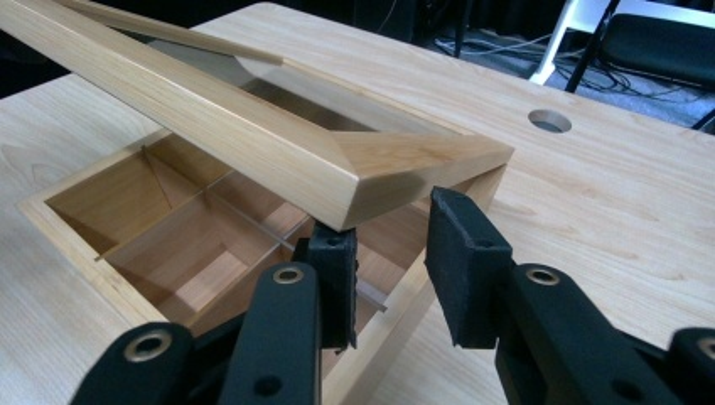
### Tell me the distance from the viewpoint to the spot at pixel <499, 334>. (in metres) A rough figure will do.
0.07

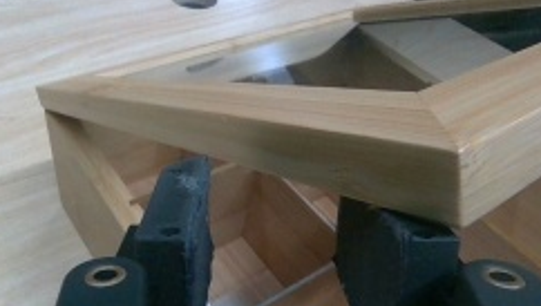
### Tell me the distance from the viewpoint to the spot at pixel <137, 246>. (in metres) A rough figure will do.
0.07

